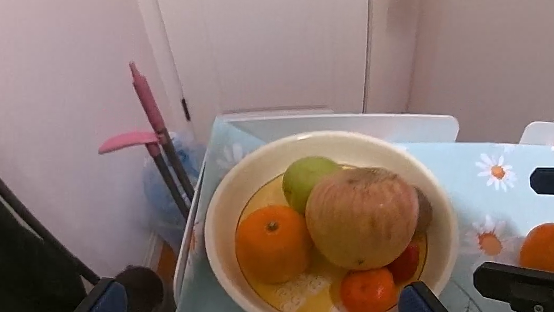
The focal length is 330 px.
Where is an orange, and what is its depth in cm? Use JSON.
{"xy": [273, 243], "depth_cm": 21.5}
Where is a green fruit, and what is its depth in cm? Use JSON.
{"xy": [306, 172], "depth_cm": 24.7}
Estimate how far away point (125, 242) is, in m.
0.942
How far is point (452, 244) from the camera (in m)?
0.210
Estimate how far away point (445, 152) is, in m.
0.319
